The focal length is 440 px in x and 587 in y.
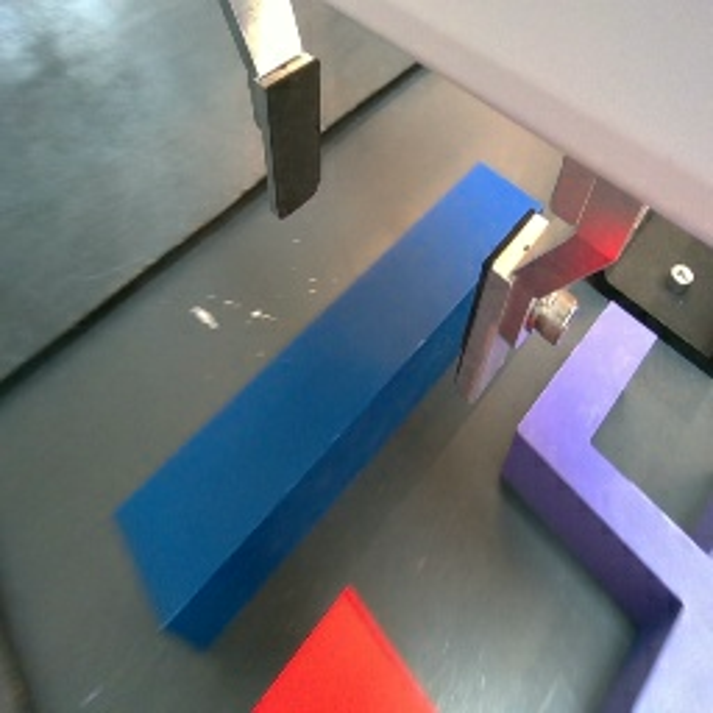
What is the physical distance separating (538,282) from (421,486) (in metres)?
0.10

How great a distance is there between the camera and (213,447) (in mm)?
157

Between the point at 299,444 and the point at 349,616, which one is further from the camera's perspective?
the point at 299,444

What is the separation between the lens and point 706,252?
224 millimetres

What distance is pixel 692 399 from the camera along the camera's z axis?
0.641 ft

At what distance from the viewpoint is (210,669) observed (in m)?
0.16

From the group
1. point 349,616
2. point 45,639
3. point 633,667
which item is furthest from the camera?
point 45,639

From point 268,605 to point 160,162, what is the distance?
0.18 metres

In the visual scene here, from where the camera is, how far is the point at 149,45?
236 mm

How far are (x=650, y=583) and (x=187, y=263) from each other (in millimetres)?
240

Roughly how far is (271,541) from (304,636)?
31mm

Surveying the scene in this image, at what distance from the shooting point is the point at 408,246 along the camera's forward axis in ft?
0.64

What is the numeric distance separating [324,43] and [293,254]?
4.56 inches

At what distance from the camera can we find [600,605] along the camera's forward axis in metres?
0.16

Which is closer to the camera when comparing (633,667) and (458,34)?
(458,34)

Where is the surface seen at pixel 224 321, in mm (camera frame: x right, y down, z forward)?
(-65, -15, 230)

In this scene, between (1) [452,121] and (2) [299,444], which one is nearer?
(2) [299,444]

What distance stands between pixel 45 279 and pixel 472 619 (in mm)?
231

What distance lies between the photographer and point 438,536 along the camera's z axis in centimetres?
17.5

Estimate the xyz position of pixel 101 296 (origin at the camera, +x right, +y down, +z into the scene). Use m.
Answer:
(-0.131, -0.025, 0.230)

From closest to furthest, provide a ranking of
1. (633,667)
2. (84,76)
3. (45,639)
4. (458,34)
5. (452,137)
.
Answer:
(458,34) → (633,667) → (45,639) → (84,76) → (452,137)

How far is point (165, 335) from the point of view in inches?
8.96

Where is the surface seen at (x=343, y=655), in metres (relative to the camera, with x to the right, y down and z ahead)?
(-0.001, 0.050, 0.098)
